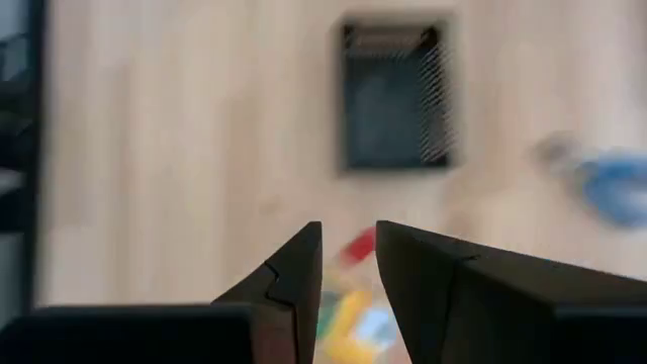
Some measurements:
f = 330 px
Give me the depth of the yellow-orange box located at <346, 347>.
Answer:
0.342 m.
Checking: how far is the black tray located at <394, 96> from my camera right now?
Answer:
0.365 m.
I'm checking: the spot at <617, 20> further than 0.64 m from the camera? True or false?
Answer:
False.
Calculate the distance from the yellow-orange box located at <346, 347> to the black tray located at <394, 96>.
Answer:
0.274 m.
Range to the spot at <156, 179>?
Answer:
0.354 m.
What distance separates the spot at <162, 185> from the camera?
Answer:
0.353 m.
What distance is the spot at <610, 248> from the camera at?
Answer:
0.357 m.
